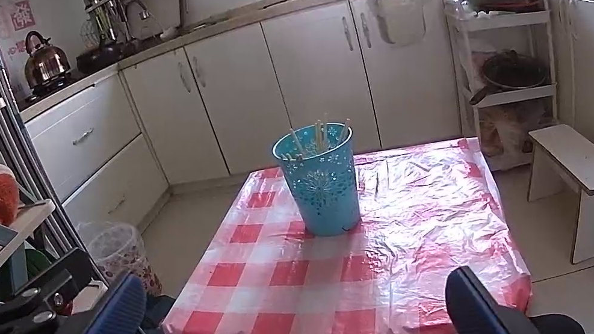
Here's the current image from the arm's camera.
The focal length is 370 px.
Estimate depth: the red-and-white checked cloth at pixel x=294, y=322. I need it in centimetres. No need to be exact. The red-and-white checked cloth at pixel x=294, y=322 sits about 47 cm away.
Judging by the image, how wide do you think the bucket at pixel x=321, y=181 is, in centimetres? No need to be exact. 11 cm or so.
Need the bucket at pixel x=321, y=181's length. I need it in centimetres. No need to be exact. I'd say 20 cm.
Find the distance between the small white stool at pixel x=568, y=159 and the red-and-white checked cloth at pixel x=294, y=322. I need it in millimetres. That's roughly 895 mm.
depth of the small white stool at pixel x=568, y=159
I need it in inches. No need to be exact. Roughly 33 in from the viewpoint.
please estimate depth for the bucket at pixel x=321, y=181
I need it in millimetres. It's about 566 mm away.
